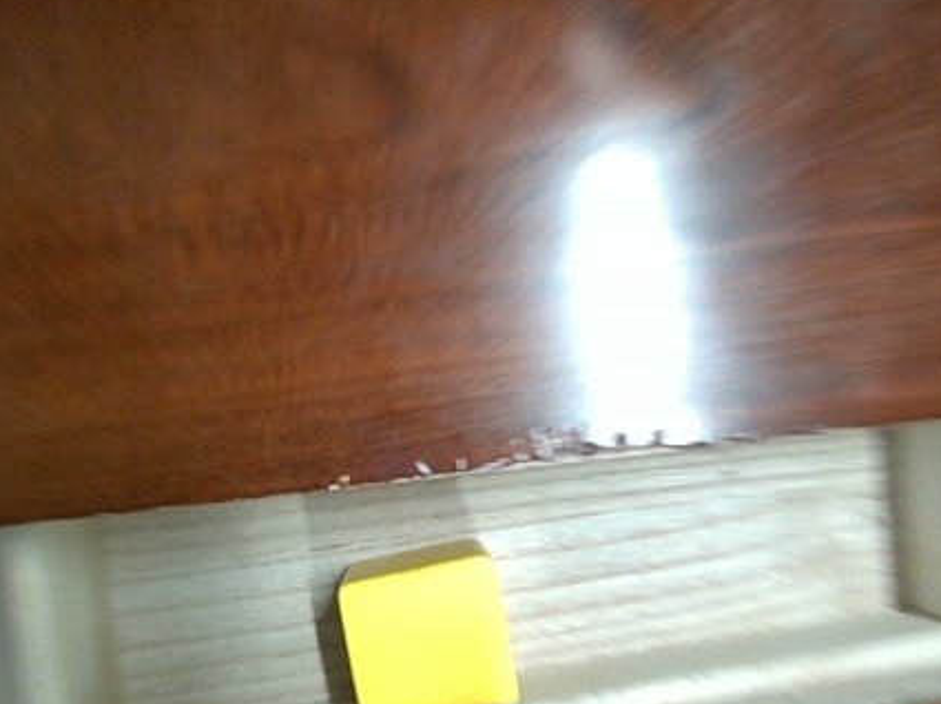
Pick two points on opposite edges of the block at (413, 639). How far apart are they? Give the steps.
Real size ≈ 5.5 cm
Edges: (347, 654), (507, 619)
Apparent size = √((507 − 347)² + (654 − 619)²) = 164 px
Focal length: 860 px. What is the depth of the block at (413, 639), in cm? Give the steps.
Distance from the camera = focal length × real size ÷ apparent size = 860 × 5.5 ÷ 164 = 28.8 cm
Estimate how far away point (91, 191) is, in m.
0.22
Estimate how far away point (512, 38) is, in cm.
23.5
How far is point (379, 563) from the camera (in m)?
0.31
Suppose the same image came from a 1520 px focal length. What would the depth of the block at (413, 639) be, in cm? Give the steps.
Distance from the camera = focal length × real size ÷ apparent size = 1520 × 5.5 ÷ 164 = 51.0 cm
